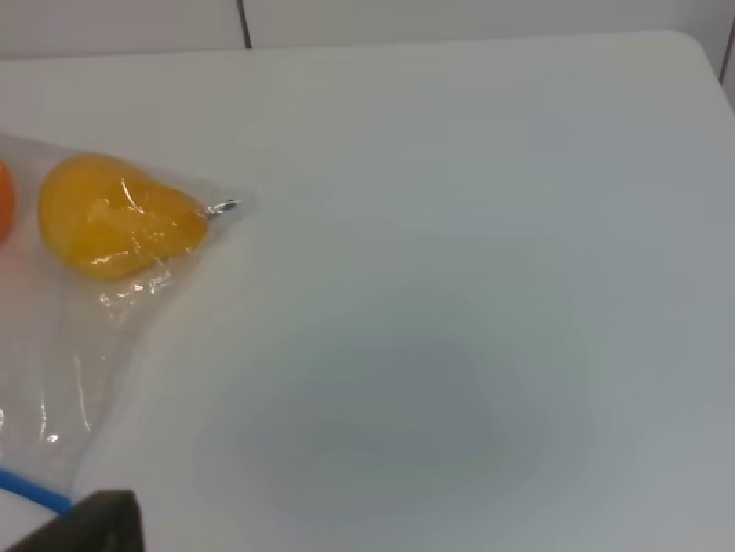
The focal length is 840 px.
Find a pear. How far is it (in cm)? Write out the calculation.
Position in the image: (117, 215)
Endpoints: (88, 275), (143, 171)
Size in pixels = √((143 − 88)² + (275 − 171)²) = 118 px
Physical size ≈ 6.9 cm
Distance = focal length × physical size ÷ size in pixels = 840 × 6.9 ÷ 118 = 49.1 cm
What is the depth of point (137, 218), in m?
0.478
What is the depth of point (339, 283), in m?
0.476
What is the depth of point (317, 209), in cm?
51.6
